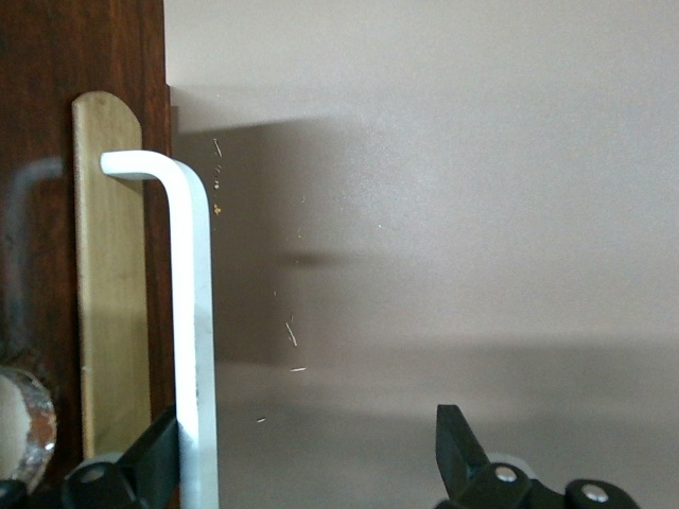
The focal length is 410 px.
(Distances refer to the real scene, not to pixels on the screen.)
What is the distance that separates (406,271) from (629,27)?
0.621ft

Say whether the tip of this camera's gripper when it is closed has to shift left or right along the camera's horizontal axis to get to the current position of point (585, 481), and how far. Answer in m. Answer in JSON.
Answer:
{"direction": "right", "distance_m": 0.069}

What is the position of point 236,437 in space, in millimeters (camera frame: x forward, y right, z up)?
(294, -77, -128)

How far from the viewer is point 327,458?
279 millimetres

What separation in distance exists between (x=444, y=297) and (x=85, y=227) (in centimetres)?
19.8

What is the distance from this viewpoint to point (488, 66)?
9.86 inches

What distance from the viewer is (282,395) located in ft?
0.94

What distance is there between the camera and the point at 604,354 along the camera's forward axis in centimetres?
24.0

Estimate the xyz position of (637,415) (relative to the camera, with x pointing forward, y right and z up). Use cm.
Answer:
(23.6, 17.1, -9.1)

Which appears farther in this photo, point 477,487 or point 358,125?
point 358,125

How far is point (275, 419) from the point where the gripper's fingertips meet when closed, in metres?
0.14

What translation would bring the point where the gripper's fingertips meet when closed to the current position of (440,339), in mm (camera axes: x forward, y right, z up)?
(97, 73, 11)

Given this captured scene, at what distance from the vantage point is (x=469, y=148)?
25.4 centimetres

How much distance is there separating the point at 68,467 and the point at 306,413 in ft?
0.55

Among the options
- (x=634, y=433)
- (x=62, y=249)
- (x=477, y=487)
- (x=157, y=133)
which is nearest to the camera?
(x=477, y=487)

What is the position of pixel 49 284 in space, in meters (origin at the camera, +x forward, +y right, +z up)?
(0.127, -0.091, -0.008)

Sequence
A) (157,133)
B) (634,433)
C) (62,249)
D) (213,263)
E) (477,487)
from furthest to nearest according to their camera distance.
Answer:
(213,263) → (634,433) → (157,133) → (62,249) → (477,487)

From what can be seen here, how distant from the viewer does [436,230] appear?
26.0 cm

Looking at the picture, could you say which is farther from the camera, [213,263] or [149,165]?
[213,263]

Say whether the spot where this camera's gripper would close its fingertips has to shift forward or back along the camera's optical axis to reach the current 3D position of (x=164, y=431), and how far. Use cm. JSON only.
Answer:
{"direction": "back", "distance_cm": 3.5}

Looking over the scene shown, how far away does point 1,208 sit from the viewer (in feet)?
0.38

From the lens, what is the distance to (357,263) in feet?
0.89

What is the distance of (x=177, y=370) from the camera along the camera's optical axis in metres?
0.13

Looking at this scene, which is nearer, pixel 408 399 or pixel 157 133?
pixel 157 133

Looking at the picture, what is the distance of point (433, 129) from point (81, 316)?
0.706 feet

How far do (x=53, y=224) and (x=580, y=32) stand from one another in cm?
28.3

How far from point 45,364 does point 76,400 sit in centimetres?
1.6
